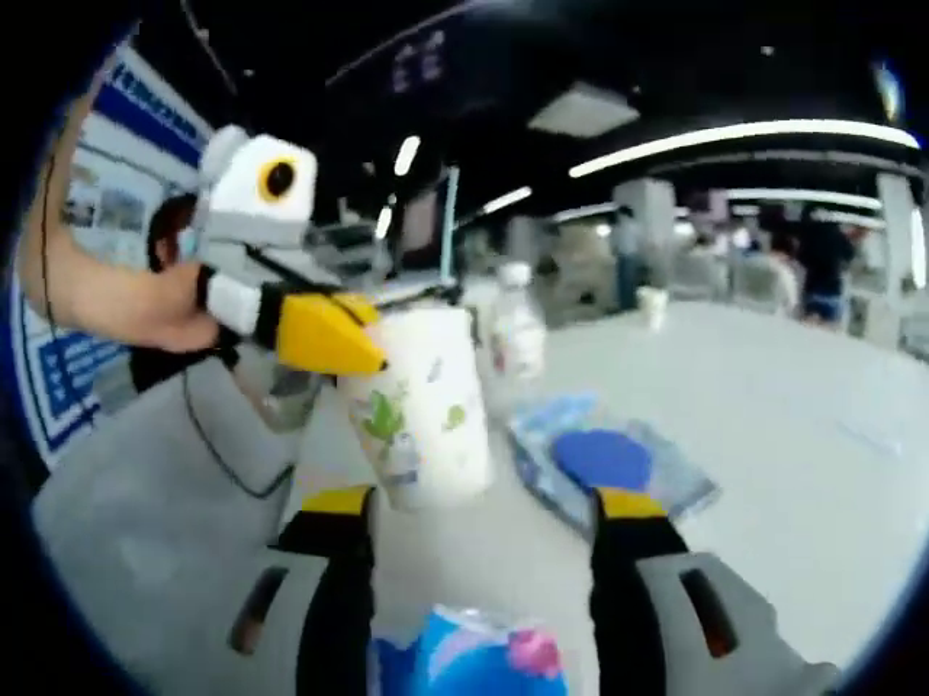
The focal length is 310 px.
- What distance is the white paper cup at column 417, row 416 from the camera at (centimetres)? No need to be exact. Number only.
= 12
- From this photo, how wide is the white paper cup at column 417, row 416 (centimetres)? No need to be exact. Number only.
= 6
